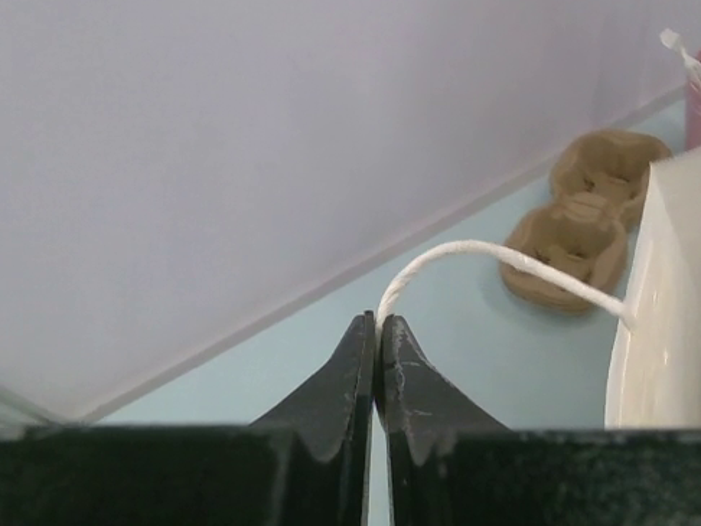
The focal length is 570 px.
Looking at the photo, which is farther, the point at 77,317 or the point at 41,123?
the point at 77,317

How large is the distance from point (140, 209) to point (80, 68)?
14.8cm

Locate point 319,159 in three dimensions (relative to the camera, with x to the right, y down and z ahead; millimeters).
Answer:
(-32, -108, 592)

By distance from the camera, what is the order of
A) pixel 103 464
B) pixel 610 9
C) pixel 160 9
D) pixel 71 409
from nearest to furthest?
1. pixel 103 464
2. pixel 160 9
3. pixel 610 9
4. pixel 71 409

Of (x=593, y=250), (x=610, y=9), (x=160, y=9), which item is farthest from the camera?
(x=610, y=9)

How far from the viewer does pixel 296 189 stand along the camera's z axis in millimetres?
608

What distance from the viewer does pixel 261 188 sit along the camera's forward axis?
59.5 cm

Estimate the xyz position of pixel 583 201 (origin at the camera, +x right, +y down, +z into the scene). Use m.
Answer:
(0.226, -0.060, 0.531)

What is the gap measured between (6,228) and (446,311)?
0.435m

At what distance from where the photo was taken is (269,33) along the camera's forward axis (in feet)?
1.616

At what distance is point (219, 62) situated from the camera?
497 mm

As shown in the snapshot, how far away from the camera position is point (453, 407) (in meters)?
0.085

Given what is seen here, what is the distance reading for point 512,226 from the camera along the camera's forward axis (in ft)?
2.074

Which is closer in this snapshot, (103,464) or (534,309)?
(103,464)

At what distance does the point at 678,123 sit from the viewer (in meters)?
0.623

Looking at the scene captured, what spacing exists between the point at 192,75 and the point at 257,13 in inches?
3.07

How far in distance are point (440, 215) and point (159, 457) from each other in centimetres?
66.9

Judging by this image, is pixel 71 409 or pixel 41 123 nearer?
pixel 41 123

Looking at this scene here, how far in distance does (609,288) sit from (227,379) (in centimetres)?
42.9

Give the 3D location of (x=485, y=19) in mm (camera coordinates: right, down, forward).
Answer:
(132, -239, 541)

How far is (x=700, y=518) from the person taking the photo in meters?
0.030

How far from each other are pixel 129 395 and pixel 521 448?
2.488 ft

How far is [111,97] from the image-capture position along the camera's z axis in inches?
19.29
